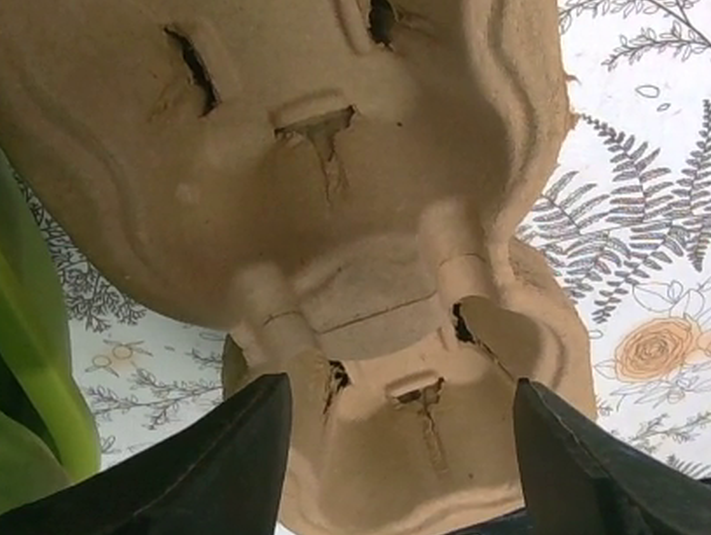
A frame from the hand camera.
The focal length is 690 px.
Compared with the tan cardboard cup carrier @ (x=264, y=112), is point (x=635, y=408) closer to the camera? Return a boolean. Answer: false
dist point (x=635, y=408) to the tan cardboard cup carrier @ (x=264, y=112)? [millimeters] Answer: about 241 mm
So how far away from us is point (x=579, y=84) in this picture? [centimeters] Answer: about 22 cm
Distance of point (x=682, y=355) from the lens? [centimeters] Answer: about 30 cm
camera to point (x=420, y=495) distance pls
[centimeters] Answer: about 23 cm
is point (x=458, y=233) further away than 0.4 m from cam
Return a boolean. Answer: false
